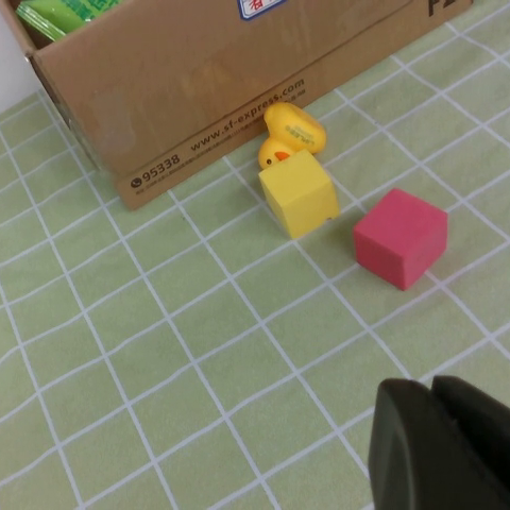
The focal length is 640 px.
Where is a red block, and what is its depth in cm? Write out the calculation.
Position in the image: (401, 238)
Edges: (370, 270), (431, 205)
Span in the image = √((431 - 370)² + (270 - 205)²) = 89 px
Actual span ≈ 5.3 cm
Depth = focal length · actual span / span in the image = 640 · 5.3 / 89 = 38.1 cm
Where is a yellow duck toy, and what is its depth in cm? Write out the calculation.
Position in the image: (294, 130)
Edges: (279, 103), (293, 153)
Span in the image = √((293 - 279)² + (153 - 103)²) = 52 px
Actual span ≈ 3.7 cm
Depth = focal length · actual span / span in the image = 640 · 3.7 / 52 = 45.5 cm
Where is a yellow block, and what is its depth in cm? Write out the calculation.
Position in the image: (299, 190)
Edges: (284, 160), (317, 227)
Span in the image = √((317 - 284)² + (227 - 160)²) = 75 px
Actual span ≈ 5.0 cm
Depth = focal length · actual span / span in the image = 640 · 5.0 / 75 = 42.7 cm
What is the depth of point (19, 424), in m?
0.42
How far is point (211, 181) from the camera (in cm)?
49.1
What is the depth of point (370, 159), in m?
0.46
